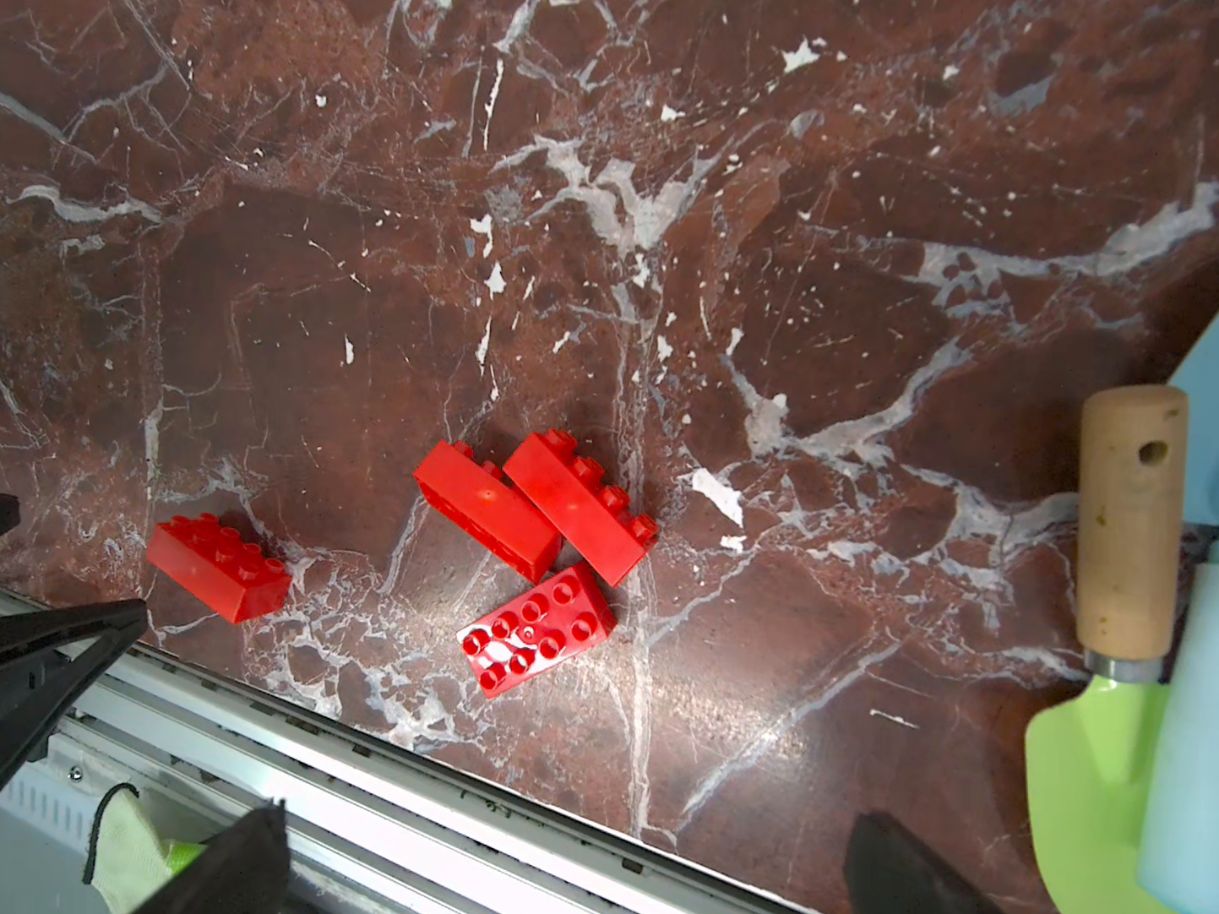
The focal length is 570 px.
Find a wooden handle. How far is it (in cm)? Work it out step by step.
Location: (1134, 420)
Edge pixels: (1122, 659), (1136, 386)
Size in pixels = √((1136 - 1122)² + (659 - 386)²) = 273 px
Physical size ≈ 8.0 cm
Distance from the camera = focal length · physical size / size in pixels = 570 · 8.0 / 273 = 16.7 cm
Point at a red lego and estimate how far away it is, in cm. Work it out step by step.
Location: (221, 568)
Edge pixels: (159, 523), (279, 608)
Size in pixels = √((279 - 159)² + (608 - 523)²) = 147 px
Physical size ≈ 7.1 cm
Distance from the camera = focal length · physical size / size in pixels = 570 · 7.1 / 147 = 27.5 cm
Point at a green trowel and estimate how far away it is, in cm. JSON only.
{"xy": [1089, 741], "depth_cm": 19.7}
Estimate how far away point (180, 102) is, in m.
0.305
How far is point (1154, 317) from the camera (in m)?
0.190
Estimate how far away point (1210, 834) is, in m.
0.172
